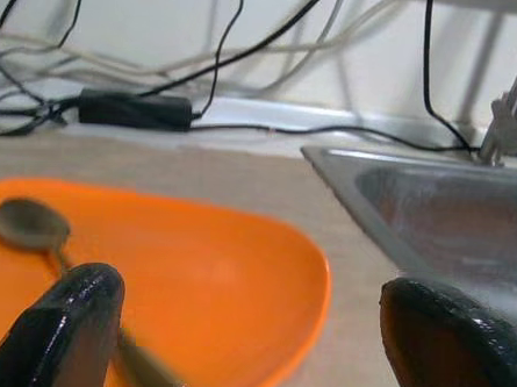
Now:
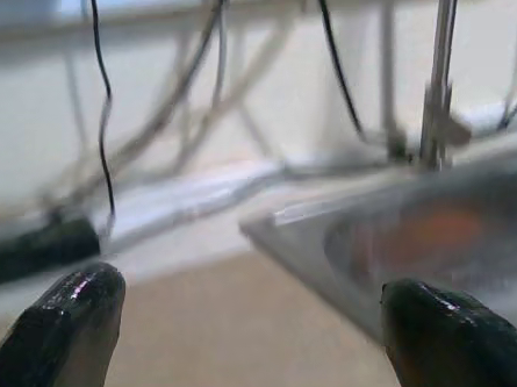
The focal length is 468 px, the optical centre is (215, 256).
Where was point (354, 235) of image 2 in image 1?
[391, 186]
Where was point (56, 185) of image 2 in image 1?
[176, 68]
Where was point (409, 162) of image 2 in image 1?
[467, 156]
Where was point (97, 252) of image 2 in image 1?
[187, 127]
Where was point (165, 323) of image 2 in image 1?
[220, 172]
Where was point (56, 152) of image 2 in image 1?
[185, 43]
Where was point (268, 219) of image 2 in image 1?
[326, 148]
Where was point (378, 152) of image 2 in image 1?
[443, 138]
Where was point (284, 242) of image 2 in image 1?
[330, 164]
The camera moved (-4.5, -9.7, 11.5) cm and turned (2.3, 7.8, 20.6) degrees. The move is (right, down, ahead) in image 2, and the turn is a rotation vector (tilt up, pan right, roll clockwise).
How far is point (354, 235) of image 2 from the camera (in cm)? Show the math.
Same point in image 1: (391, 186)
Lens distortion: small
Corrected for the turn = (391, 186) rotated by (-2.3, -7.8, -20.6) degrees = (291, 163)
Disparity in y = 163 − 235 = -72 px
Pixels from centre = 163 − 256 = -93 px
Depth = (focal length × move down − pixels from centre × move ahead) / disparity = (468 × (-9.7) − (-93) × 11.5) / (-72) = (-4539.6 − (-1069.5)) / (-72) = -3470.1 / (-72) = 48.2 cm
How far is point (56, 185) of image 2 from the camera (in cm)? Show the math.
Same point in image 1: (176, 68)
Lens distortion: small
Corrected for the turn = (176, 68) rotated by (-2.3, -7.8, -20.6) degrees = (51, 121)
Disparity in y = 121 − 185 = -64 px
Pixels from centre = 121 − 256 = -135 px
Depth = (focal length × move down − pixels from centre × move ahead) / disparity = (468 × (-9.7) − (-135) × 11.5) / (-64) = (-4539.6 − (-1552.5)) / (-64) = -2987.1 / (-64) = 46.7 cm
